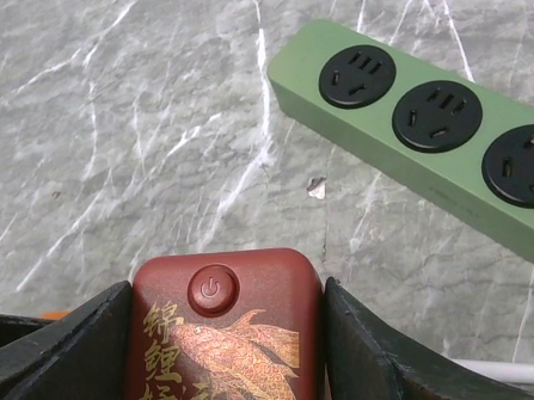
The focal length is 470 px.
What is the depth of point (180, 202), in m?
0.322
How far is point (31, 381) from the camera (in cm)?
8.1
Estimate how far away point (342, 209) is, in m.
0.275
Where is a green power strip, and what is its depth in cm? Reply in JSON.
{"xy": [355, 111], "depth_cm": 25.8}
